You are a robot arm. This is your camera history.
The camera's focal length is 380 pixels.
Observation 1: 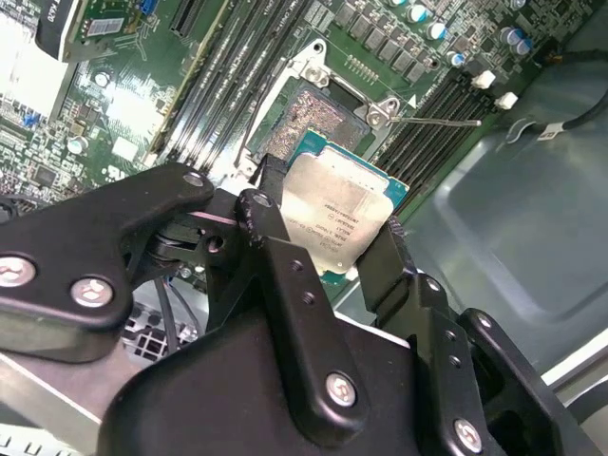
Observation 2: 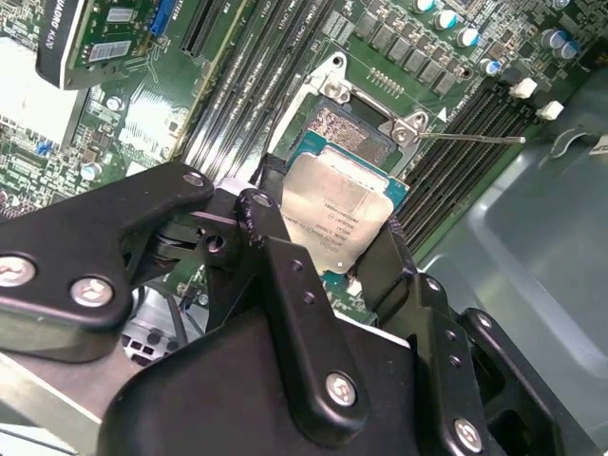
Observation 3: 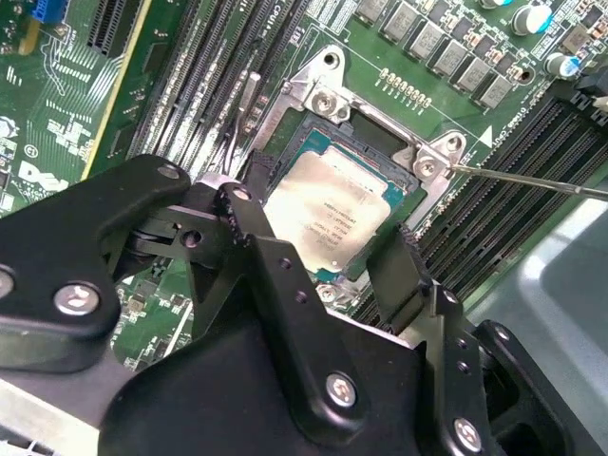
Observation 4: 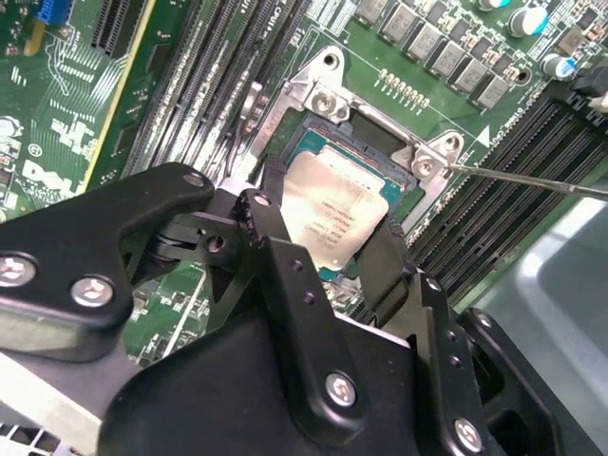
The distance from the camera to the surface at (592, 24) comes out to 0.13 meters.
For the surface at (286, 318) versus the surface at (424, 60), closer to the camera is the surface at (286, 318).
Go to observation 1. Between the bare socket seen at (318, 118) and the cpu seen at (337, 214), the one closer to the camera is the cpu.
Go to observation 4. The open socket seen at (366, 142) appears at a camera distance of 0.15 meters.
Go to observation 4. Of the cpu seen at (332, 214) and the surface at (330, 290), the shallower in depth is the cpu seen at (332, 214).
